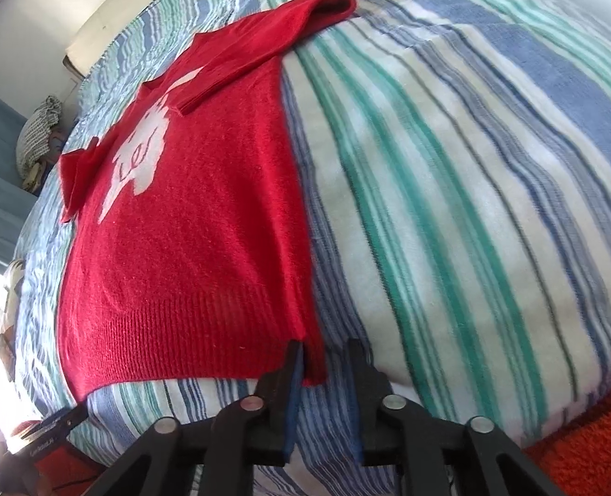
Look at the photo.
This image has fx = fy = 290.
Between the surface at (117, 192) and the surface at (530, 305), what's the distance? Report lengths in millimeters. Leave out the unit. 351
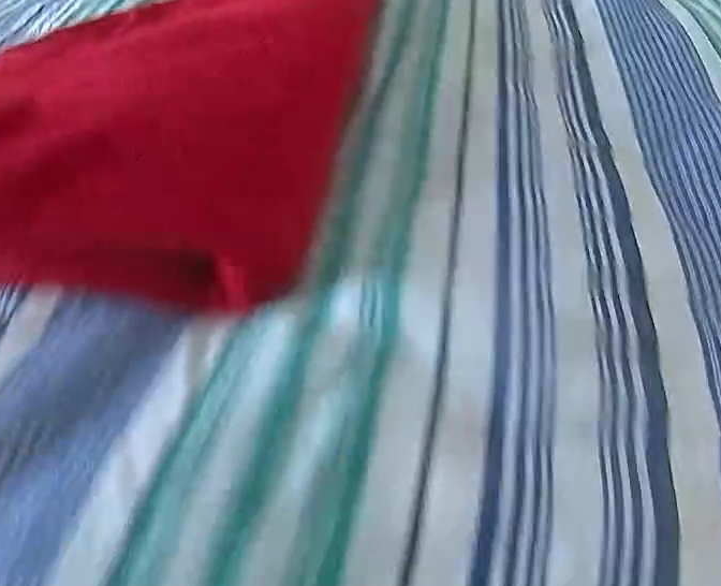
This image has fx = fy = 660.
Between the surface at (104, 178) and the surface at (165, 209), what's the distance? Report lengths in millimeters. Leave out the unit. 27
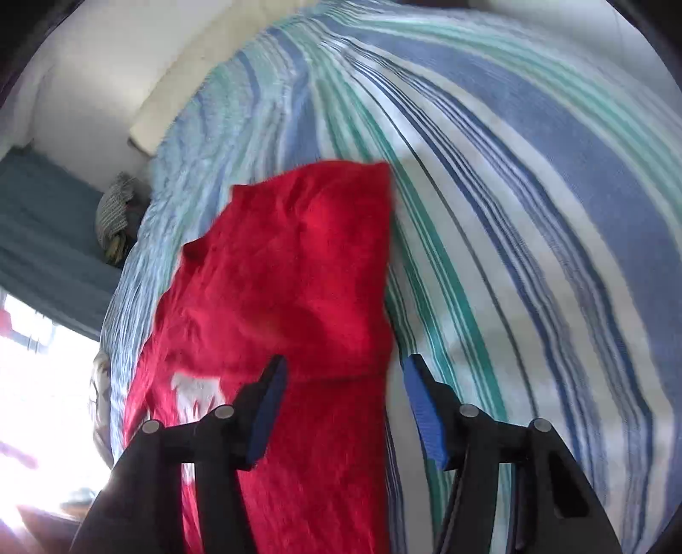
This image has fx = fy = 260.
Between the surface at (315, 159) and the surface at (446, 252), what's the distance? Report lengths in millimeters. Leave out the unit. 162
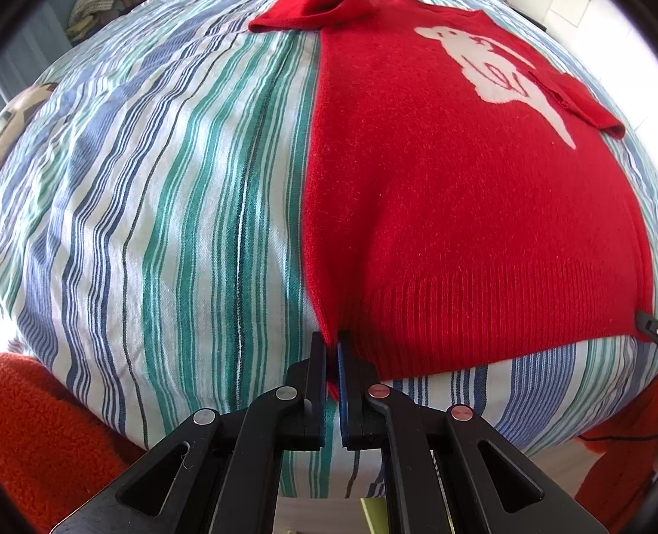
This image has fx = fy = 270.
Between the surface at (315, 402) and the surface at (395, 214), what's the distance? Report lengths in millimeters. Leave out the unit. 82
